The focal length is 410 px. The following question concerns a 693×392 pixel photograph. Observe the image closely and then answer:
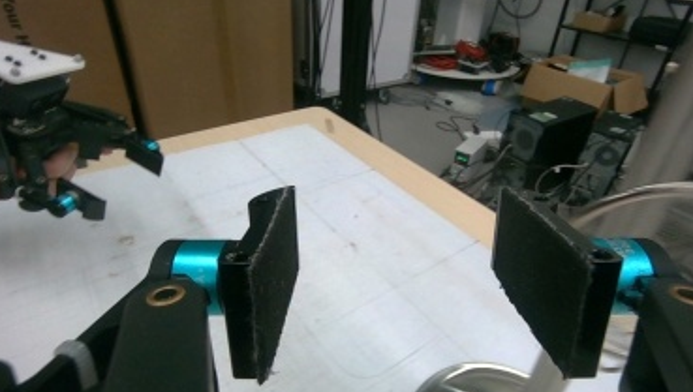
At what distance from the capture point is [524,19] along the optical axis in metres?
3.023

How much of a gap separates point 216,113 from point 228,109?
5.8 centimetres

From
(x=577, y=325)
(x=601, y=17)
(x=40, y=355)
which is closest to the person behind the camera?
(x=577, y=325)

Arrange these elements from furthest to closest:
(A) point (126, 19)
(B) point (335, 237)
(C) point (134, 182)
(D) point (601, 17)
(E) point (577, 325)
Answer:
(D) point (601, 17)
(A) point (126, 19)
(C) point (134, 182)
(B) point (335, 237)
(E) point (577, 325)

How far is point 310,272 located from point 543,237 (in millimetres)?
358

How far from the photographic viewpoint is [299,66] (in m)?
2.163

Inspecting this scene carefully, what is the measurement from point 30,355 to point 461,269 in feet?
1.305

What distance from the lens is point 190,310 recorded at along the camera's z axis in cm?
6.2

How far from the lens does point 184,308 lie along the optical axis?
0.062m

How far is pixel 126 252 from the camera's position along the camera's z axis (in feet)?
1.440

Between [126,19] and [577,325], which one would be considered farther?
[126,19]

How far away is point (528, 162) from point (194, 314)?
1.696 m

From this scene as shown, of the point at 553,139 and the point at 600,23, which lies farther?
the point at 600,23

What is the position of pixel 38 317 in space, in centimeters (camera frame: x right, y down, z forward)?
(-27.5, 10.9, 36.4)

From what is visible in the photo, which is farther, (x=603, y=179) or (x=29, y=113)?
(x=603, y=179)

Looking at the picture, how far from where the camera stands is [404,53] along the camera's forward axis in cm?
256.3

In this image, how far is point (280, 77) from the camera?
80.13 inches

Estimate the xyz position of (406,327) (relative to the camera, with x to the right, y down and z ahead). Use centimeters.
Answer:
(5.5, 12.0, 36.8)

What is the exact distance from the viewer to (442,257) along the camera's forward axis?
1.473 feet

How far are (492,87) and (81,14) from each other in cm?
227.1

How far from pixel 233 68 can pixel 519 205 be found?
6.390 ft

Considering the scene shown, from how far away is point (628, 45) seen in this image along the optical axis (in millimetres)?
2663

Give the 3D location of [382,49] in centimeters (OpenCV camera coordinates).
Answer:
(21.5, -87.7, 245.2)
